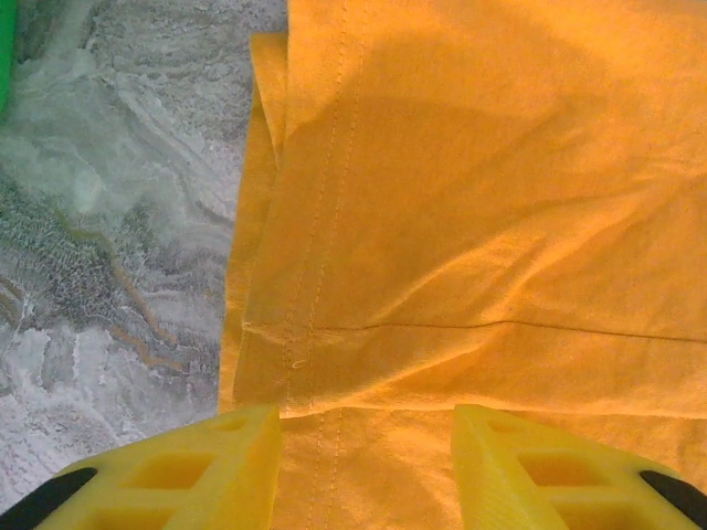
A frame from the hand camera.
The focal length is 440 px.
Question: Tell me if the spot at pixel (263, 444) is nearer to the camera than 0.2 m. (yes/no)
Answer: yes

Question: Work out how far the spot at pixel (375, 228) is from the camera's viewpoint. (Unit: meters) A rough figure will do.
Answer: 0.13 m

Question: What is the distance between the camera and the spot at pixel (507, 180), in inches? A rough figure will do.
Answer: 5 in

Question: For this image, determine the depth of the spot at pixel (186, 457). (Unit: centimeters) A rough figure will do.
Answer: 7 cm

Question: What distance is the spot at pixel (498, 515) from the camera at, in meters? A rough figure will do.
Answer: 0.06 m

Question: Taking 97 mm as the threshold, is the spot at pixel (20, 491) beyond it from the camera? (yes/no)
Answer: yes

